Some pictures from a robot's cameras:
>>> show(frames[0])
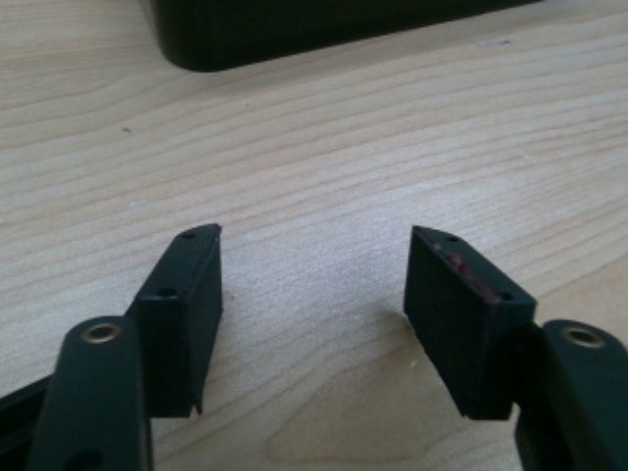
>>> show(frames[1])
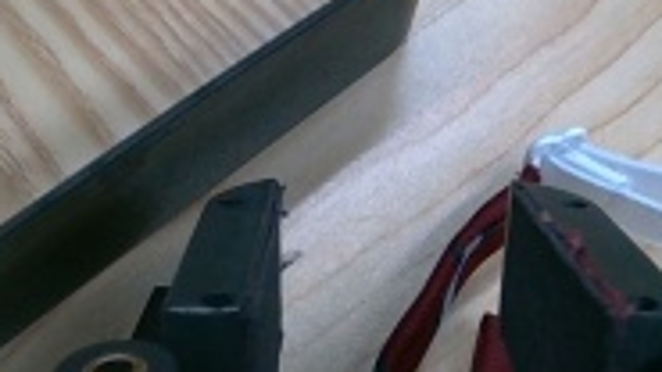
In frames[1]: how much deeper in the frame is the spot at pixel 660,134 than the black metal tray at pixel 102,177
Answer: I'd say 0.045 metres.
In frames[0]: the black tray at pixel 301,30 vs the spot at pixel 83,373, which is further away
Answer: The black tray at pixel 301,30 sits farther back.
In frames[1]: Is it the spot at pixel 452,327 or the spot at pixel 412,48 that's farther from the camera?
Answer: The spot at pixel 412,48 is the more distant one.
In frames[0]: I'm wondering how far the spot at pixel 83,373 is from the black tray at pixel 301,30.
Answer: Somewhere around 0.139 metres.
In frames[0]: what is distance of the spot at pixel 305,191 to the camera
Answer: Maybe 0.130 metres.
